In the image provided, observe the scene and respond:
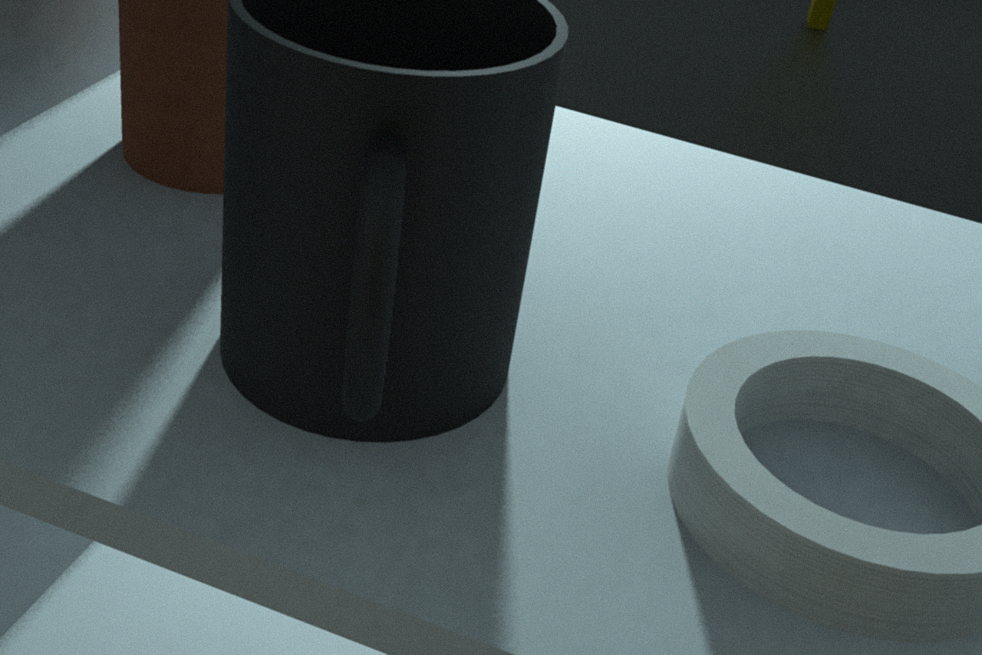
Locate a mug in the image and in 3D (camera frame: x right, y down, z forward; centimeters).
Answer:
(449,209), at (-1.0, -3.0, 31.9)

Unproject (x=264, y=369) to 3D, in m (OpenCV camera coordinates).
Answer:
(-0.063, 0.012, 0.353)

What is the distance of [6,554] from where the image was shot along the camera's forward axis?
1.863 ft

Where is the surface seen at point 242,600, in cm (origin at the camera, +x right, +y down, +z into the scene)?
(-12.1, 13.3, 62.3)

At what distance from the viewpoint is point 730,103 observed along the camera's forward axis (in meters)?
2.93

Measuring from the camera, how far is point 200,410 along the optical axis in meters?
0.36

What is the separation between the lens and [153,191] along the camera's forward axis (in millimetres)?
456

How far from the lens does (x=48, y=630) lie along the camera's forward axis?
592 millimetres

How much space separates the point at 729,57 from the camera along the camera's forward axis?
3.18m

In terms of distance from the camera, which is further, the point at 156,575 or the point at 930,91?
the point at 930,91

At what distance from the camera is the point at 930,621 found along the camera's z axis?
12.47 inches

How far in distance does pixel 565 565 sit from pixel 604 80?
2701 mm

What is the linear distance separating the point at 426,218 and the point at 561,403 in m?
0.09

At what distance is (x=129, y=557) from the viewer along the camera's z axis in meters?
0.64

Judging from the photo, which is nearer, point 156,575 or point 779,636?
point 779,636

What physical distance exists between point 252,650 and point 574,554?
0.31 metres

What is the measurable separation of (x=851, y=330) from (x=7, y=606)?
393mm

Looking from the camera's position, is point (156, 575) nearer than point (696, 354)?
No
